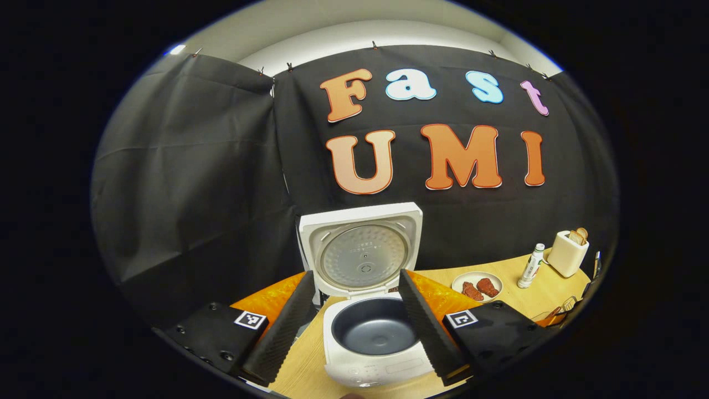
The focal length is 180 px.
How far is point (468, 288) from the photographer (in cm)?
45.6

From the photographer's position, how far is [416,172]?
27.71 inches

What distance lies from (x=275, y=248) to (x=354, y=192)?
20.57 inches

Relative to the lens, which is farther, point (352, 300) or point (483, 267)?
point (483, 267)

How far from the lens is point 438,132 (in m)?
0.628

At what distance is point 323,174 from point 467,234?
0.784m

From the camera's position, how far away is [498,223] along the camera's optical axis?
59.1cm

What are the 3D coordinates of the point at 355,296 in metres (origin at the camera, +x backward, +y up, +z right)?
(-0.395, -0.278, 0.003)

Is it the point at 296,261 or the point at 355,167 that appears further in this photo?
the point at 296,261

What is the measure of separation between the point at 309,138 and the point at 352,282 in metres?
0.821

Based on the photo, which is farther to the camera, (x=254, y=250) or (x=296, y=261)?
(x=296, y=261)

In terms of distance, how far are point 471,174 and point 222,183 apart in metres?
1.004

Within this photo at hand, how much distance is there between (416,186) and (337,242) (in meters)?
0.511

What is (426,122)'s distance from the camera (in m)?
0.640

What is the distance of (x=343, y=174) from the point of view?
0.841m

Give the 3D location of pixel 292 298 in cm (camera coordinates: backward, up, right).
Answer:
(-9.6, -7.3, -4.1)

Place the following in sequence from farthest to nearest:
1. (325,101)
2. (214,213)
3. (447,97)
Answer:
(325,101) → (447,97) → (214,213)

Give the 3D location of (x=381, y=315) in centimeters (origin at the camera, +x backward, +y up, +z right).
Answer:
(-37.5, -34.3, 7.2)

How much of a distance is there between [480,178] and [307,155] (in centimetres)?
85.7

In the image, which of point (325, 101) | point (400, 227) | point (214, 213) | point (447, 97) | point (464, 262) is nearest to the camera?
point (400, 227)

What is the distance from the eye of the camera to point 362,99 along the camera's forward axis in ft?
2.364

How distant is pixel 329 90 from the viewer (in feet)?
2.509

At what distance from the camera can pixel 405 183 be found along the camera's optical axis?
73.3cm
